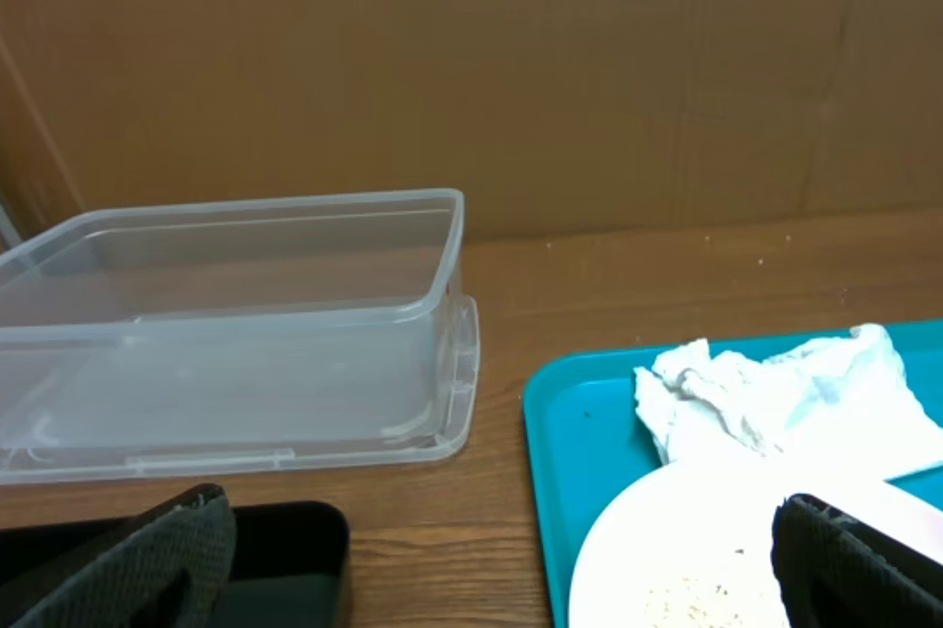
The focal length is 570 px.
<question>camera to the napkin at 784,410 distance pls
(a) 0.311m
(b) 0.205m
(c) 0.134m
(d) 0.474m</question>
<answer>(a) 0.311m</answer>
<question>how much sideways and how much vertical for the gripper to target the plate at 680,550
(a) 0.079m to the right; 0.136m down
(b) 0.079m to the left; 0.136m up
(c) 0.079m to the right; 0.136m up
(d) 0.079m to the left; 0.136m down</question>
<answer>(a) 0.079m to the right; 0.136m down</answer>
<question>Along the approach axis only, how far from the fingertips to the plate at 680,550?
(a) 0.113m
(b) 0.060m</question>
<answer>(a) 0.113m</answer>
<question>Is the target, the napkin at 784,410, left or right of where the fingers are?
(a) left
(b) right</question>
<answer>(b) right</answer>
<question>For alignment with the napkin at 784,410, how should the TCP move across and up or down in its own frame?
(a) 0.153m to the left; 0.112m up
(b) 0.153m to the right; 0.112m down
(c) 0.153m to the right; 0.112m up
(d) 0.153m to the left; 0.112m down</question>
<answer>(b) 0.153m to the right; 0.112m down</answer>
